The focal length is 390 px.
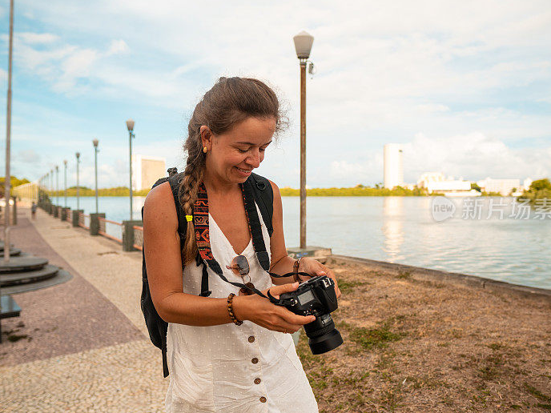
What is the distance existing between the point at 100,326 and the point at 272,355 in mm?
5174

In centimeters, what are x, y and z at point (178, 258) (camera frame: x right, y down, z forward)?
(-31, 17, 129)

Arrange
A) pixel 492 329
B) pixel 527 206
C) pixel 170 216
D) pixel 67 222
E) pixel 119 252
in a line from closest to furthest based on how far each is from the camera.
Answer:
1. pixel 170 216
2. pixel 492 329
3. pixel 119 252
4. pixel 67 222
5. pixel 527 206

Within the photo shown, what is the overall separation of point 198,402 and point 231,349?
0.70 ft

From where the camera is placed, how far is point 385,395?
3.49 meters

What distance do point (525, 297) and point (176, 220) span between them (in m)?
6.77

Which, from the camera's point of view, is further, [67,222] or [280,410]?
[67,222]

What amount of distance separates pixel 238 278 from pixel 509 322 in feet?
17.1

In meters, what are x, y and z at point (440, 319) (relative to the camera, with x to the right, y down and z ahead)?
(2.32, 1.60, 5.44)

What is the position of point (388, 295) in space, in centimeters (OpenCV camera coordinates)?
(198, 156, 675)

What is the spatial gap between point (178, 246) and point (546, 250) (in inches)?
923

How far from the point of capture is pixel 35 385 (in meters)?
3.94

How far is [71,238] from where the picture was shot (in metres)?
19.1

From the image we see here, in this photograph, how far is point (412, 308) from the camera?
19.7ft

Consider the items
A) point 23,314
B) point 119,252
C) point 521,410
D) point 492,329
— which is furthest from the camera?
point 119,252

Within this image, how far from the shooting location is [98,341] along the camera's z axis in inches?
203

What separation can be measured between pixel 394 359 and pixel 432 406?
925 mm

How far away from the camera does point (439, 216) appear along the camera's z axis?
178 feet

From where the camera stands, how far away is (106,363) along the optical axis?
444 centimetres

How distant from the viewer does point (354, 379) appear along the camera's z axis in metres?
3.81

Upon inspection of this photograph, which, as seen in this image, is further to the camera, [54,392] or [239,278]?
[54,392]

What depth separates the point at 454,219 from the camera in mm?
47465

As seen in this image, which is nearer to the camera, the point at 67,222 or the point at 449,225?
the point at 67,222
